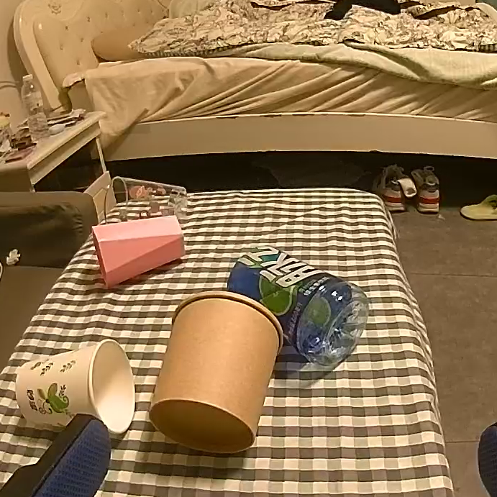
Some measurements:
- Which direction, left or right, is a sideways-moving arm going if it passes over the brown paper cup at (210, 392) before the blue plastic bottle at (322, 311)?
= right
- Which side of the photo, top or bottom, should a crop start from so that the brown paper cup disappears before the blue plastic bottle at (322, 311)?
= bottom
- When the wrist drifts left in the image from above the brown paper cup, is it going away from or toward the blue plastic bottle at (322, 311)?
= away from
